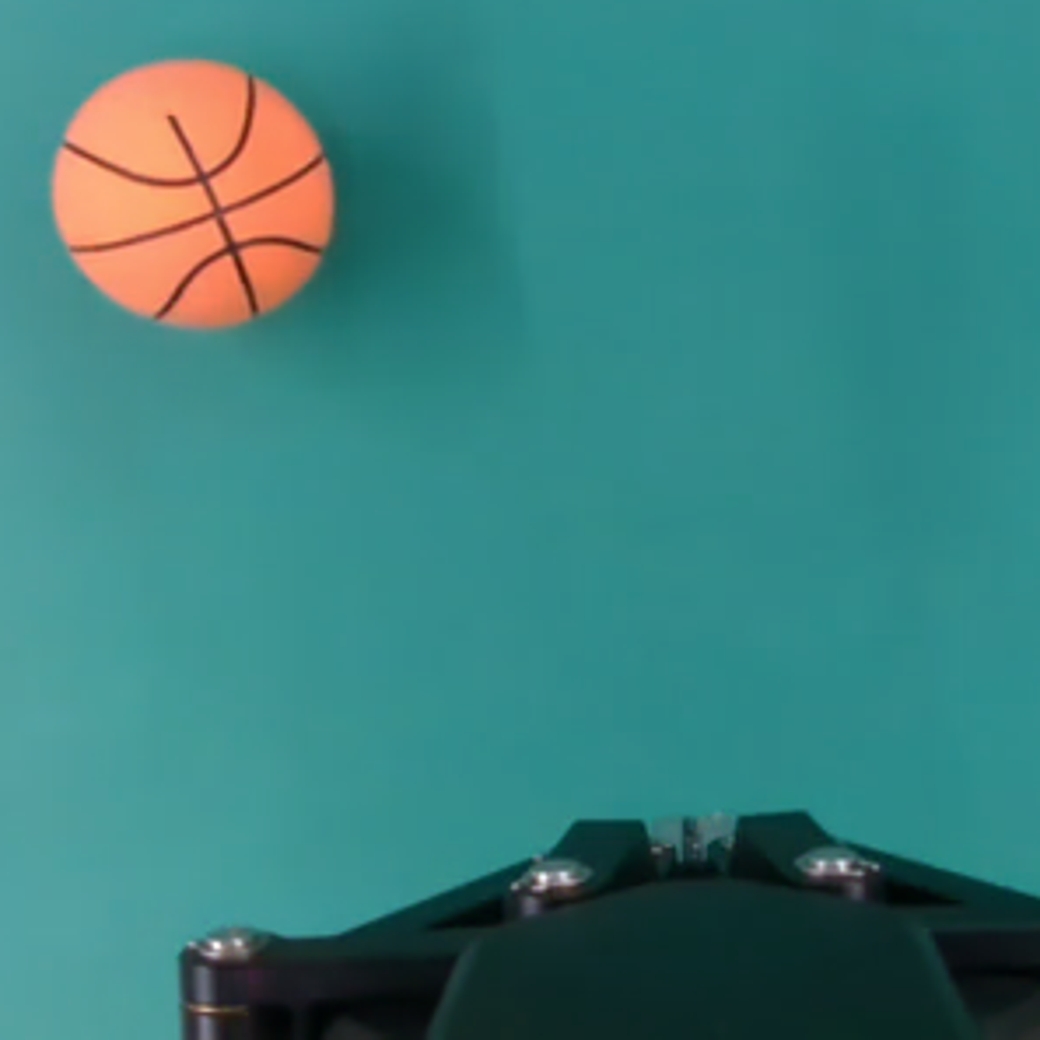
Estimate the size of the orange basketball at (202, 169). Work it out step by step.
True size ≈ 5.8 cm
Edges: (153, 318), (235, 72)
Size in the image = √((235 - 153)² + (318 - 72)²) = 259 px
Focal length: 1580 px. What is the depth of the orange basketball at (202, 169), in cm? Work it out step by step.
Depth = focal length × true size / size in the image = 1580 × 5.8 / 259 = 35.4 cm
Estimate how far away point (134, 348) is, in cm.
40.2
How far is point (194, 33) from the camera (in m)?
0.40
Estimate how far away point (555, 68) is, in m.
0.40
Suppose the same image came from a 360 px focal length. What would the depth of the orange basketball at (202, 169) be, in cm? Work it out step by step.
Depth = focal length × true size / size in the image = 360 × 5.8 / 259 = 8.1 cm
